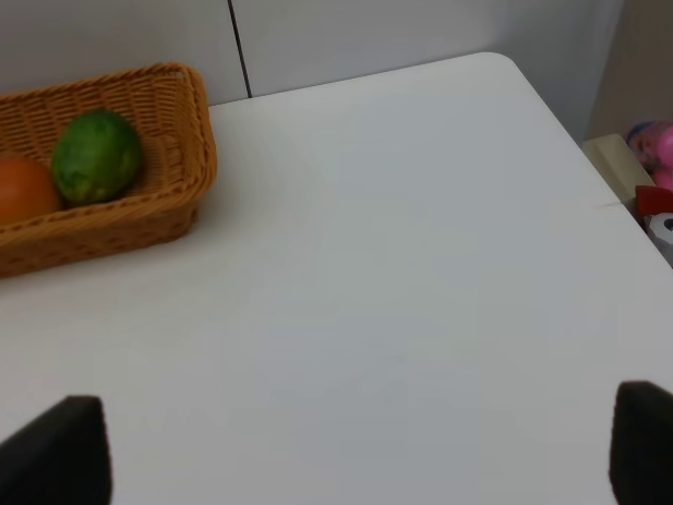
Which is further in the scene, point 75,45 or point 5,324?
point 75,45

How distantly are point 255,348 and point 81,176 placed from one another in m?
0.203

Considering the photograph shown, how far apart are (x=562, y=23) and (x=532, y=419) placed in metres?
0.484

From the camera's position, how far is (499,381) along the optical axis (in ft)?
1.408

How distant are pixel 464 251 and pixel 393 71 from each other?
0.908 feet

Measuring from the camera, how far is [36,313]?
0.505 meters

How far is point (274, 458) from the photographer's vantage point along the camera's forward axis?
0.404 meters

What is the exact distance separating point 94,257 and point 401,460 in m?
0.302

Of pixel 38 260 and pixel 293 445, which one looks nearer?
pixel 293 445

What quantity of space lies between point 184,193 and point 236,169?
128 mm

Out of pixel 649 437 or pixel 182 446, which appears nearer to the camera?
pixel 649 437

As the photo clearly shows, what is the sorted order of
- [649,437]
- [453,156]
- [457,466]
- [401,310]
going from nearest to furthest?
1. [649,437]
2. [457,466]
3. [401,310]
4. [453,156]

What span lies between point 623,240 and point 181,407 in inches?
13.66

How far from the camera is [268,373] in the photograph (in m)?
0.448

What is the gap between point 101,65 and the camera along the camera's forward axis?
628mm

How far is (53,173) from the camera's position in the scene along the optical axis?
0.538 metres

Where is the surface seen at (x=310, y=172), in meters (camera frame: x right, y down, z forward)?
(-0.024, -0.073, 0.598)

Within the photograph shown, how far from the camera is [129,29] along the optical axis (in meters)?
0.608

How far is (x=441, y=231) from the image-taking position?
0.531m

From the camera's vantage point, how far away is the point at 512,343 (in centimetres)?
44.9

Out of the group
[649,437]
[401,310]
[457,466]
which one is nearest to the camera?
[649,437]

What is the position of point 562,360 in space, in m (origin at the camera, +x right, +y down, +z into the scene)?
(0.149, 0.071, 0.436)

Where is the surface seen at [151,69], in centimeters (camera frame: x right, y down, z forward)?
(-17.2, -17.0, 61.5)
